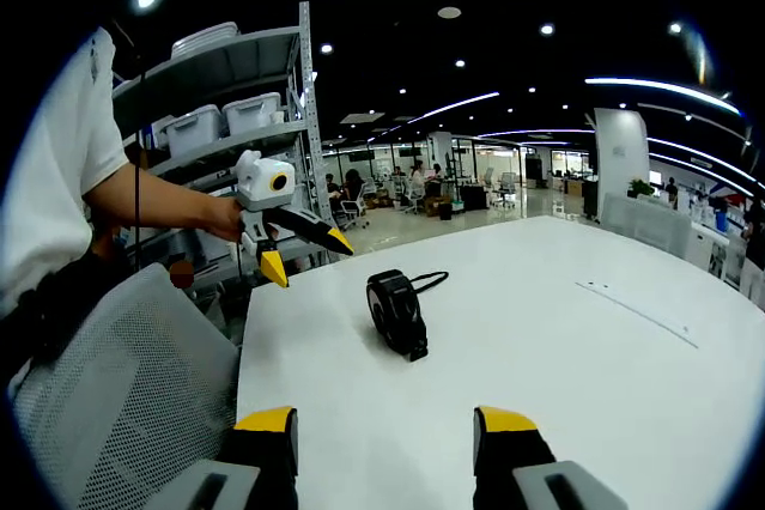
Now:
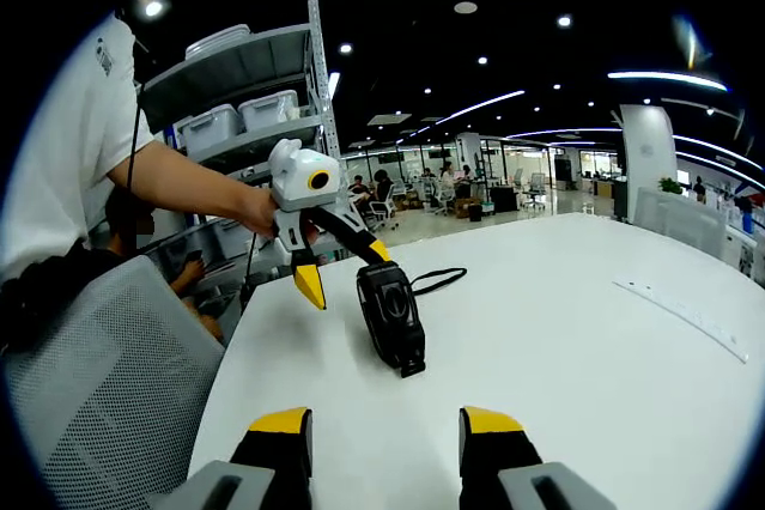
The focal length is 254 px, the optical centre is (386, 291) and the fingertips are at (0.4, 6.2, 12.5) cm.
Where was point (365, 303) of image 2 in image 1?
[378, 304]
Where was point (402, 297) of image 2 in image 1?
[410, 299]
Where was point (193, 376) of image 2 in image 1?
[214, 379]
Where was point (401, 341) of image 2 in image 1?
[409, 334]
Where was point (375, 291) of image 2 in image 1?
[388, 295]
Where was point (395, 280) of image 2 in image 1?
[403, 286]
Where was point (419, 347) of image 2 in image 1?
[422, 338]
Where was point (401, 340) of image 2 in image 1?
[409, 333]
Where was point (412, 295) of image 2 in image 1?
[415, 297]
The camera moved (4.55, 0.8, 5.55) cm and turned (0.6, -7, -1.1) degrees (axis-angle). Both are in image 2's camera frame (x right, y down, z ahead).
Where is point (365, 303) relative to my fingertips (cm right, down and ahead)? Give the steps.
In image 1: (378, 304)
Lens distortion: small
Without the rotation = (378, 304) rotated by (-0.6, 7, 1.1) degrees = (409, 307)
Shift in x = 409 - 365 = 44 px
Pixels from centre = 409 - 386 = 23 px
Depth = (focal length × move right - pixels from centre × move ahead) / shift = (254 × 4.55 - 23 × 5.55) / 44 = (1155.7 - 127.65) / 44 = 1028.05 / 44 = 23.4 cm
Right of the camera = (x - centre x) × depth / focal length = (365 - 386) × 23.4 / 254 = -1.9 cm
Down from the camera = (y - centre y) × depth / focal length = (303 - 291) × 23.4 / 254 = 1.1 cm
Offset = (right, down, depth) - fingertips = (-1.9, 1.1, 23.4) - (0.4, 6.2, 12.5) = (-2.3, -5.1, 10.9) cm
Would closing now pinch that exact spot? no
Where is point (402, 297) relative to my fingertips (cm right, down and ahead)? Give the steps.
In image 1: (410, 299)
Lens distortion: small
Without the rotation = (410, 299) rotated by (-0.6, 7, 1.1) degrees = (442, 303)
Shift in x = 442 - 402 = 40 px
Pixels from centre = 442 - 386 = 56 px
Depth = (focal length × move right - pixels from centre × move ahead) / shift = (254 × 4.55 - 56 × 5.55) / 40 = (1155.7 - 310.8) / 40 = 844.9 / 40 = 21.1 cm
Right of the camera = (x - centre x) × depth / focal length = (402 - 386) × 21.1 / 254 = 1.3 cm
Down from the camera = (y - centre y) × depth / focal length = (297 - 291) × 21.1 / 254 = 0.5 cm
Offset = (right, down, depth) - fingertips = (1.3, 0.5, 21.1) - (0.4, 6.2, 12.5) = (0.9, -5.7, 8.6) cm
Would closing now pinch that exact spot? no
